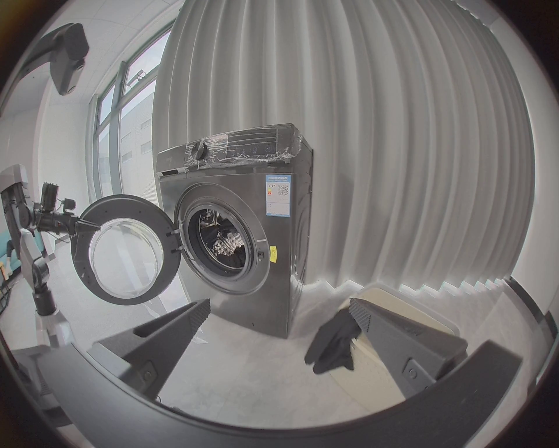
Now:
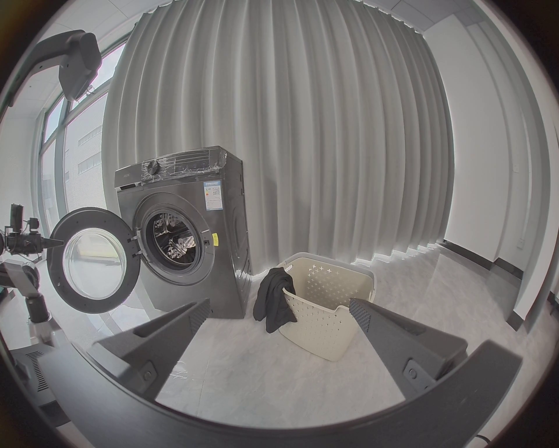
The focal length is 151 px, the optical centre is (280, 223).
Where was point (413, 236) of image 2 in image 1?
[487, 268]
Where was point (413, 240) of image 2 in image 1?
[485, 273]
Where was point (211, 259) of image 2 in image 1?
[265, 272]
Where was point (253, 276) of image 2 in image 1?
[305, 285]
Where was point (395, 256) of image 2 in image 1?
[463, 289]
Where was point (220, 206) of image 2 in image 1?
[286, 212]
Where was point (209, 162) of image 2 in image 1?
[276, 146]
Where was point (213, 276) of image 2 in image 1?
[262, 292]
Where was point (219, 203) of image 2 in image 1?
[285, 207]
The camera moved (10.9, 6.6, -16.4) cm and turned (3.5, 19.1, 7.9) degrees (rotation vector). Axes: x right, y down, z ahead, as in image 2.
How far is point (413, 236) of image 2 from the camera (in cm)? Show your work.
In image 1: (487, 268)
Lens distortion: too large to triangulate
Depth by eye ≈ 120.3 cm
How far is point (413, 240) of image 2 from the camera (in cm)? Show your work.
In image 1: (485, 273)
Lens distortion: too large to triangulate
Depth by eye ≈ 121.8 cm
